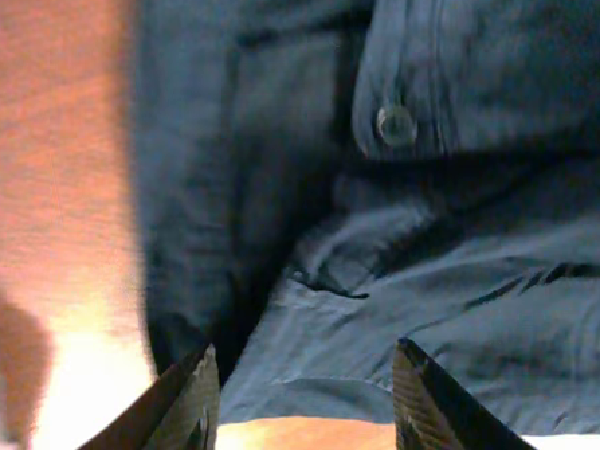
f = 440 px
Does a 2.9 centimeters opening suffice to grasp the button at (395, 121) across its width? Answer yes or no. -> yes
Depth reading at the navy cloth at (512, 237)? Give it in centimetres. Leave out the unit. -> 21.1
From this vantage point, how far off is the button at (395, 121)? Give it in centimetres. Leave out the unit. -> 20.1
